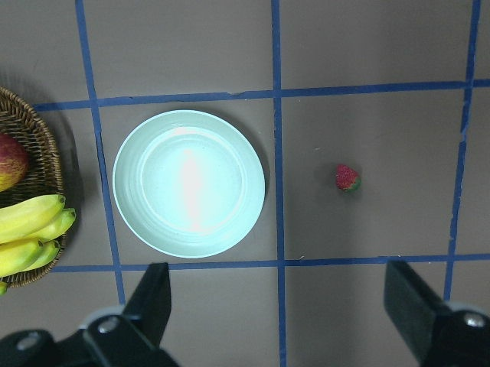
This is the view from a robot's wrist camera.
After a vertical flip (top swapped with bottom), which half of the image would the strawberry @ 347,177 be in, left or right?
right
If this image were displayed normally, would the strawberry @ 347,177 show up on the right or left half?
right
